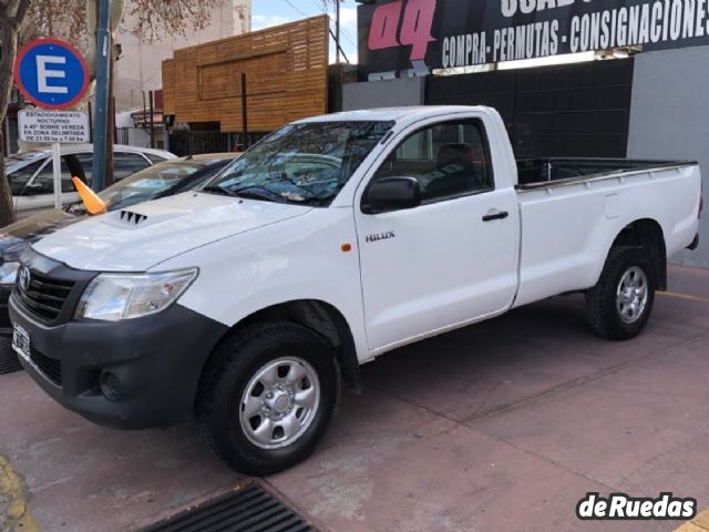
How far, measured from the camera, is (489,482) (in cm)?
349

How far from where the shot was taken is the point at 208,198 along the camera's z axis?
4297 mm

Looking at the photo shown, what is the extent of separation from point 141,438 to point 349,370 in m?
1.36

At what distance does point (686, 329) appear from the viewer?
6051mm

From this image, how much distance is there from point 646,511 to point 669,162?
377 cm

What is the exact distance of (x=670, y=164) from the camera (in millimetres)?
5941

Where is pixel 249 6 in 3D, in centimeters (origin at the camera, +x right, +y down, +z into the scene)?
(-584, -1448, 3834)

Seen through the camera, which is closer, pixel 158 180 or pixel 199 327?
pixel 199 327

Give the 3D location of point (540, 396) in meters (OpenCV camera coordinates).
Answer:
(1.24, 0.87, 4.59)

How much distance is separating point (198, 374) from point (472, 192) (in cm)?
220

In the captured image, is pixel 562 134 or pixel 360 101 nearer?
pixel 562 134

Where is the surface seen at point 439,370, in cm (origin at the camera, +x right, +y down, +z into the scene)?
(63, 78, 513)

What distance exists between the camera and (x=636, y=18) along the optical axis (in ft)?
28.9

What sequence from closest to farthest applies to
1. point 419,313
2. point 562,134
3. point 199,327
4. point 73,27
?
point 199,327 → point 419,313 → point 562,134 → point 73,27

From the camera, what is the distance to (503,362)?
207 inches

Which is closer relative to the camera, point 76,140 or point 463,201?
point 463,201

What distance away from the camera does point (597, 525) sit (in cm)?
308

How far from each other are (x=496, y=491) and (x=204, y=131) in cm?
1678

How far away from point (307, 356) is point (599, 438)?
1.76 metres

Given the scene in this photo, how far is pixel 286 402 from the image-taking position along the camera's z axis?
3.58 meters

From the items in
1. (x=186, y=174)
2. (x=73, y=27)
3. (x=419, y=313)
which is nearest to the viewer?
(x=419, y=313)

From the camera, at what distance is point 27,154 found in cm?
951

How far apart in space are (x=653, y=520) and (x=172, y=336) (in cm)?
234
